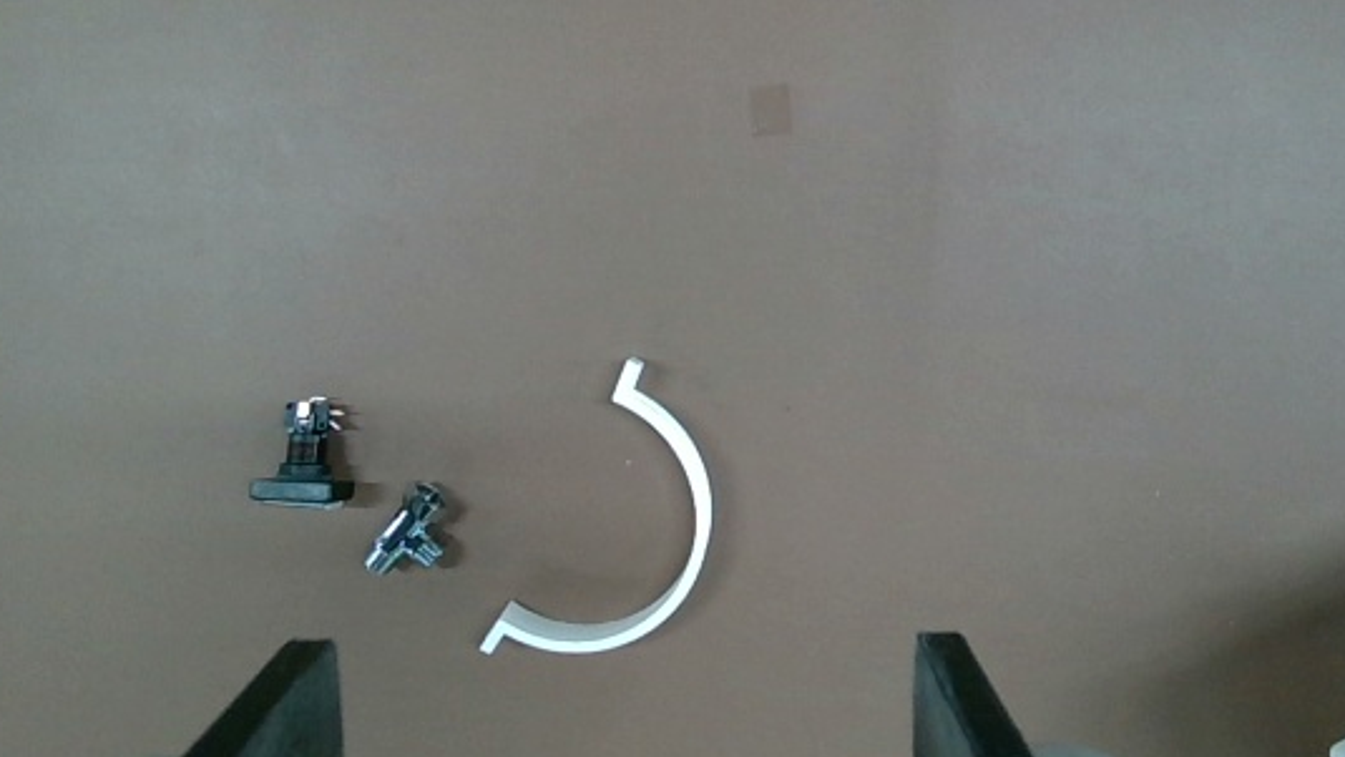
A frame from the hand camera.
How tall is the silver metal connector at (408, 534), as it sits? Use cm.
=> 1.8 centimeters
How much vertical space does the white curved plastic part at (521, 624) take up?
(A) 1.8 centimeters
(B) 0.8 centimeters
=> A
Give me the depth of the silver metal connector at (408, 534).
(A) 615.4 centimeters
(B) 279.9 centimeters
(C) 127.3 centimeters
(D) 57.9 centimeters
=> D
